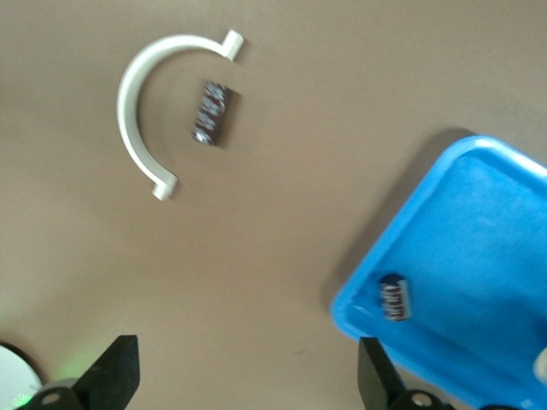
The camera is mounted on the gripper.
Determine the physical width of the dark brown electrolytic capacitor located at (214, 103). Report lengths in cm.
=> 2.7 cm
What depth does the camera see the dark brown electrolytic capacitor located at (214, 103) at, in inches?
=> 15.1 in
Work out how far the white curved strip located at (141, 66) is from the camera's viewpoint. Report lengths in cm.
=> 39.3 cm
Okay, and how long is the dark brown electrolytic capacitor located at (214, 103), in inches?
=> 2.4 in
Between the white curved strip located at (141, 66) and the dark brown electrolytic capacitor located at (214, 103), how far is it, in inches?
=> 3.6 in
